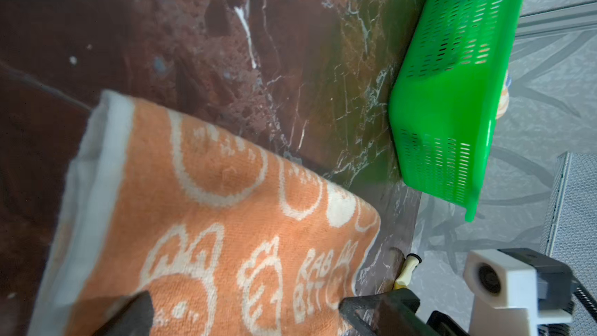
How far does the hand have to reach forward to get level with the green basket at pixel <454, 76>? I need it in cm. Digits only. Answer: 17.8
Would the hand remain short of the towel at pixel <220, 243> following a 5 cm forward move along its axis? Answer: nope
For alignment with the towel at pixel <220, 243>, would you move the gripper left or right? Answer: left
Do we move right or left to line up with the green basket at pixel <454, 76>? Answer: right
